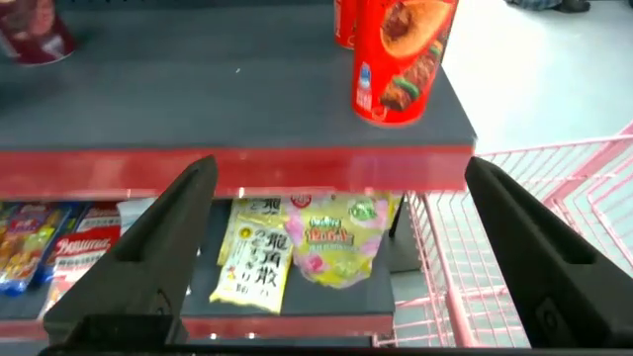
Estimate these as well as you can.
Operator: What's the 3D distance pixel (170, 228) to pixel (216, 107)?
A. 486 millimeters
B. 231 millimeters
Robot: B
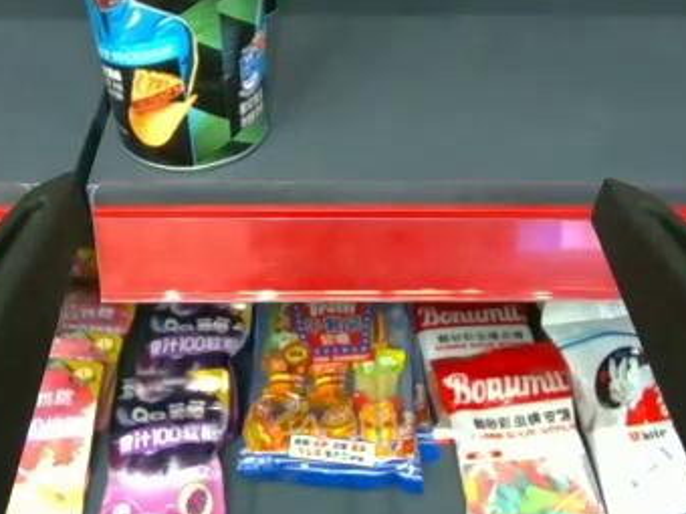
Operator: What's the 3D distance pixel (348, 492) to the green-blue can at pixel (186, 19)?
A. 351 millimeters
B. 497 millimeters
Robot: B
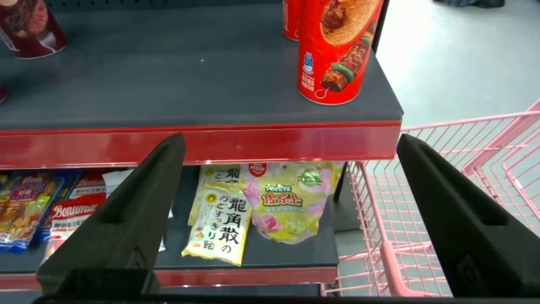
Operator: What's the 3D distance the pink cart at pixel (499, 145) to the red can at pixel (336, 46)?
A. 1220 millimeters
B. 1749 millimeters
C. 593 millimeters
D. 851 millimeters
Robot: C
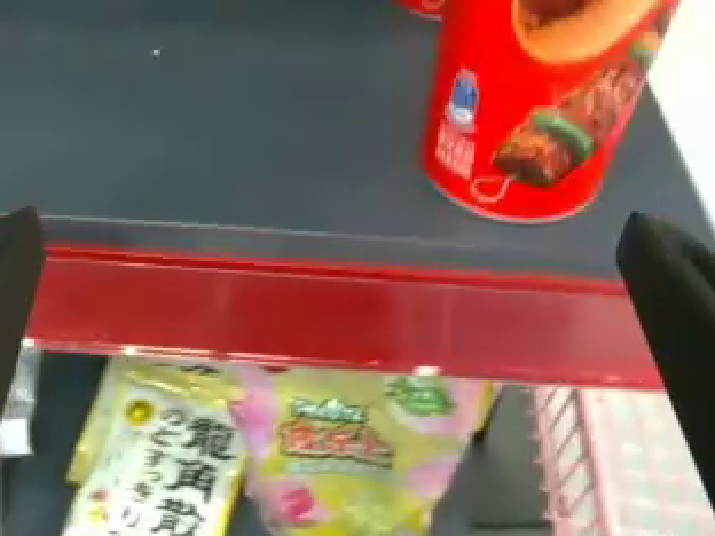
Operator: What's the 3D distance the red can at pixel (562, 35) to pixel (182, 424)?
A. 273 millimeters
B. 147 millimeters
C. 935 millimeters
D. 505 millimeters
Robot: D
